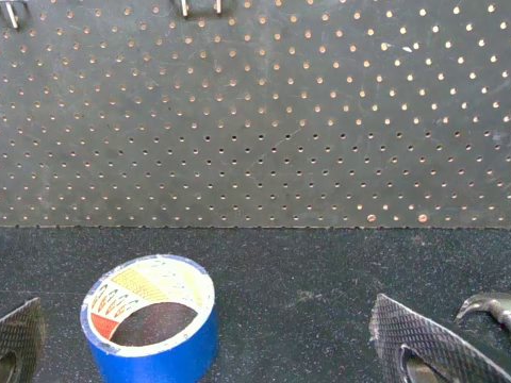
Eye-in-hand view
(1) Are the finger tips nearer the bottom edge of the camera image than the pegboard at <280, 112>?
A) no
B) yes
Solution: B) yes
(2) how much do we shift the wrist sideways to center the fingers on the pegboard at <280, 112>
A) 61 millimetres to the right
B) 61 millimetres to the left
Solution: A) 61 millimetres to the right
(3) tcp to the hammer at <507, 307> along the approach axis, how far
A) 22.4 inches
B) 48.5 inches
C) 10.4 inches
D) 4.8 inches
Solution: D) 4.8 inches
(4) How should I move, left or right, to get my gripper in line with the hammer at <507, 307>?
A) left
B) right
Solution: B) right
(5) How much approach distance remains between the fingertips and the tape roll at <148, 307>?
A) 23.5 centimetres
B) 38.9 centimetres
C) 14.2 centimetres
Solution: C) 14.2 centimetres
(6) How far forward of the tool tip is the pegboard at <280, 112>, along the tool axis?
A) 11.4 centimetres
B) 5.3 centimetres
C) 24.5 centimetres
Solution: C) 24.5 centimetres
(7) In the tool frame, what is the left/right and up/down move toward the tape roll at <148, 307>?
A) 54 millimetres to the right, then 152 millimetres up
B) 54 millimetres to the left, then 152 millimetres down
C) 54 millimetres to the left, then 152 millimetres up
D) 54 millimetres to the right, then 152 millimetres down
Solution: B) 54 millimetres to the left, then 152 millimetres down
